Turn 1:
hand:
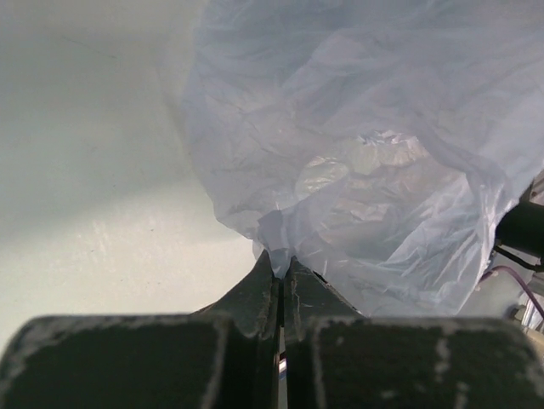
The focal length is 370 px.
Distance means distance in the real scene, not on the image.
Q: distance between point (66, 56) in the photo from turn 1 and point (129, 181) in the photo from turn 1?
5.4 cm
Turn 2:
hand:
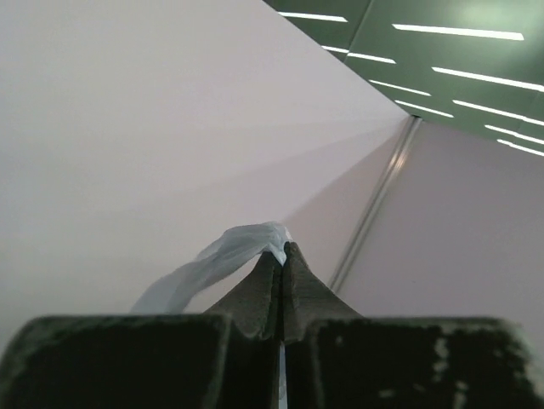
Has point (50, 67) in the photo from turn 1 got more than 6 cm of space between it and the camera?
Yes
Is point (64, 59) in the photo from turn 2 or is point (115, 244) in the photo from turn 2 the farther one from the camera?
Point (115, 244) in the photo from turn 2
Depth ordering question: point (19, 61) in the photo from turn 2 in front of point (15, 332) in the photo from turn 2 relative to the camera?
Yes
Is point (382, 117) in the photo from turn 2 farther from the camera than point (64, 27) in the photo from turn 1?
Yes
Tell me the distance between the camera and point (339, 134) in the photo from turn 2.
81.1 cm
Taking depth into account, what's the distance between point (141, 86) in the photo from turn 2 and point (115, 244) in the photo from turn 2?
25.6 cm
